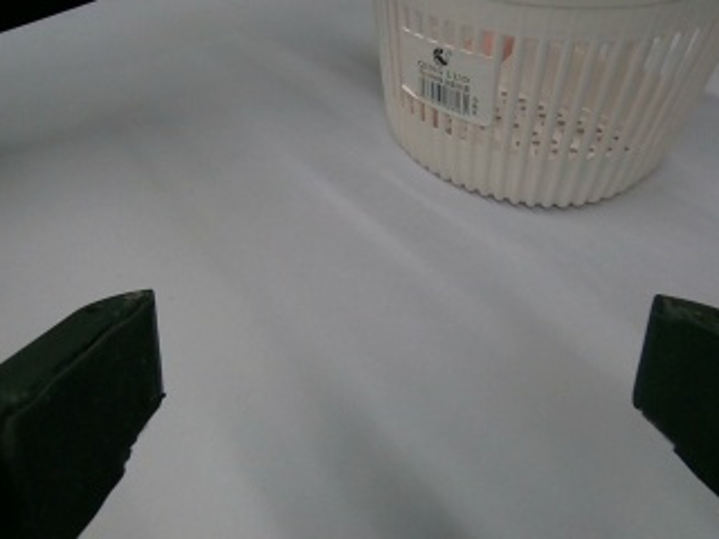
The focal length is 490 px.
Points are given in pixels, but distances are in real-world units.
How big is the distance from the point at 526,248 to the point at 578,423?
0.081 m

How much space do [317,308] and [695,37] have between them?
6.74 inches

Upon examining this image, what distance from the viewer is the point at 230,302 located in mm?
218

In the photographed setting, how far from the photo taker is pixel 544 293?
0.672ft

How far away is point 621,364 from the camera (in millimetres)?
181

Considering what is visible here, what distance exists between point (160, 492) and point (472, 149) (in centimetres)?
18.6

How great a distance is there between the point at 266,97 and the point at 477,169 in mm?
167

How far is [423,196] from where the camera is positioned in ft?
0.817

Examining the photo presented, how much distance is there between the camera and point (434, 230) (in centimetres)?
23.3

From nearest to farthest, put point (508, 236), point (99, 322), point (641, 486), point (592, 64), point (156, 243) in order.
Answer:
point (99, 322) < point (641, 486) < point (592, 64) < point (508, 236) < point (156, 243)

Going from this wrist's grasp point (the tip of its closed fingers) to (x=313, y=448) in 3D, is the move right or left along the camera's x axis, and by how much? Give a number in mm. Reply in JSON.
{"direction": "left", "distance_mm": 22}

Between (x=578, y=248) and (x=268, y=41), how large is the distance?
0.288 m

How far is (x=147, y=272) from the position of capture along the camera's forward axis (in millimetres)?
234

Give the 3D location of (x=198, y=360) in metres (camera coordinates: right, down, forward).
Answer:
(-0.066, 0.038, 0.200)

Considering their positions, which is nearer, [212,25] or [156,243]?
[156,243]

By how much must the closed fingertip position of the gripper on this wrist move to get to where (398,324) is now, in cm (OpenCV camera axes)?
(1.0, 1.4, 8.9)

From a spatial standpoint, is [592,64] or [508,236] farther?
[508,236]

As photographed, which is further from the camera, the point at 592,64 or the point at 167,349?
the point at 167,349

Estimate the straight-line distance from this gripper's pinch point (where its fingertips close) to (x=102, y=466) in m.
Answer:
0.064

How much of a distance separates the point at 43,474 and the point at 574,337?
0.179 meters

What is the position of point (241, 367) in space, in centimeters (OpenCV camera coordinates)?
(-4.8, 4.0, 19.6)

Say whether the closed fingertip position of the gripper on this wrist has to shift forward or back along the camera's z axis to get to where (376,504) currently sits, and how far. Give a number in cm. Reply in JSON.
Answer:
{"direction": "forward", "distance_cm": 4.6}

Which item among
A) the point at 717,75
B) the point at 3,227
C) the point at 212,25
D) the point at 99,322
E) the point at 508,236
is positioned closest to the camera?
the point at 99,322

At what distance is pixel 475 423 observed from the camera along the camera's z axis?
0.566ft

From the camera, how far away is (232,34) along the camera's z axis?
0.394 m

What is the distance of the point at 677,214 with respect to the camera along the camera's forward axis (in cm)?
22.5

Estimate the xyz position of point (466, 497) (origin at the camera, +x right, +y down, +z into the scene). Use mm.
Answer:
(34, 74, 157)
